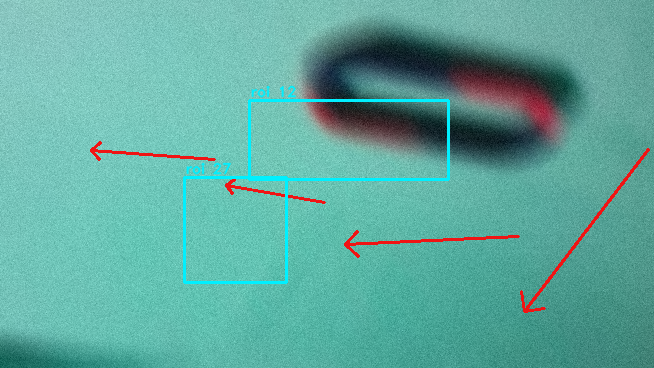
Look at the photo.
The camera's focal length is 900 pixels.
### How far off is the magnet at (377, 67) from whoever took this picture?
~0.506 m

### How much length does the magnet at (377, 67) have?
~0.161 m

